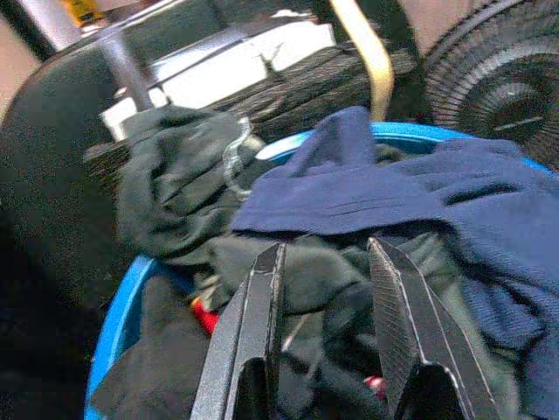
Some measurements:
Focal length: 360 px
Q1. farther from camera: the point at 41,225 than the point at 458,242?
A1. Yep.

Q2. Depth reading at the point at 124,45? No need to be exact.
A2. Roughly 273 millimeters.

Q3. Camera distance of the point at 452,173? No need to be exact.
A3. Roughly 187 millimeters.

